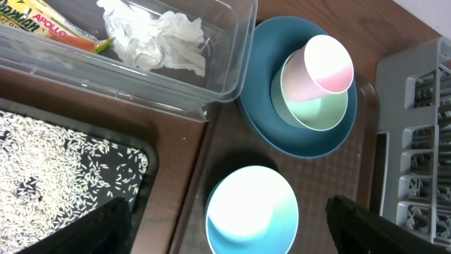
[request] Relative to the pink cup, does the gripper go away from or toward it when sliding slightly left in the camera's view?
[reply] away from
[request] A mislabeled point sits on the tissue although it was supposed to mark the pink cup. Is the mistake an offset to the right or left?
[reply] left
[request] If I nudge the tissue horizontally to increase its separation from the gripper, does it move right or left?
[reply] left
